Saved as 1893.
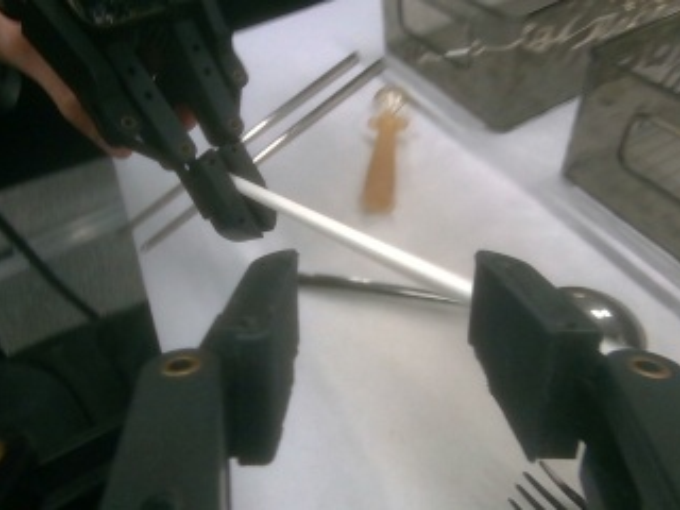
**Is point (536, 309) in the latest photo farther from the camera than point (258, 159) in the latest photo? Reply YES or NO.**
NO

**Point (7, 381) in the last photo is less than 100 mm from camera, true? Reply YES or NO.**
NO

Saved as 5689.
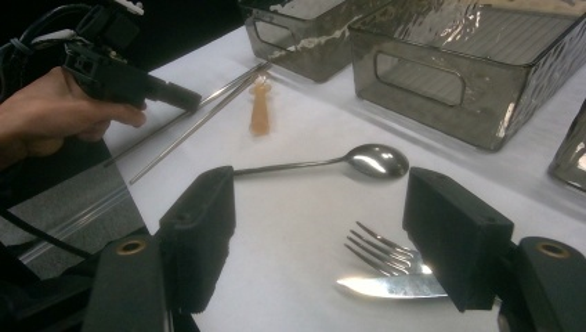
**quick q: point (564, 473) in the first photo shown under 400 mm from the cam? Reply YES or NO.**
YES

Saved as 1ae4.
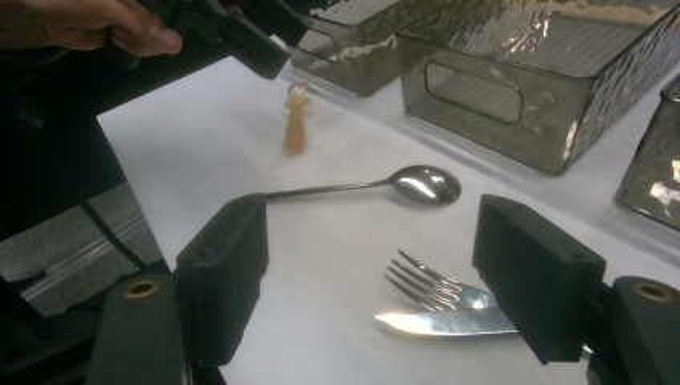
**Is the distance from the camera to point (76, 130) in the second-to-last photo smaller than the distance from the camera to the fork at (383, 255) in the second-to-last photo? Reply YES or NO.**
NO

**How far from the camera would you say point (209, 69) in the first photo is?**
196 mm, roughly.

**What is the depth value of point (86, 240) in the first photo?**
The camera is 1215 mm from point (86, 240) in the first photo.

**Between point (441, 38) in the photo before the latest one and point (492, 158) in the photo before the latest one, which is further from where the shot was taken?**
Point (441, 38) in the photo before the latest one lies farther out.

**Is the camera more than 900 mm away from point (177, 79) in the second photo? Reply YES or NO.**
NO

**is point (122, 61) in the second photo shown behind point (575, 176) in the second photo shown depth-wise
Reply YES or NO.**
YES

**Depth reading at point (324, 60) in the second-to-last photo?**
Estimated at 344 mm.

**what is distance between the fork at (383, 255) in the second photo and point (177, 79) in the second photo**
approx 390 mm

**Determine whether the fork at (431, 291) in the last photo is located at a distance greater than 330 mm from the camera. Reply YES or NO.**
NO

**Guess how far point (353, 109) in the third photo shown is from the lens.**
Its depth is about 357 mm.

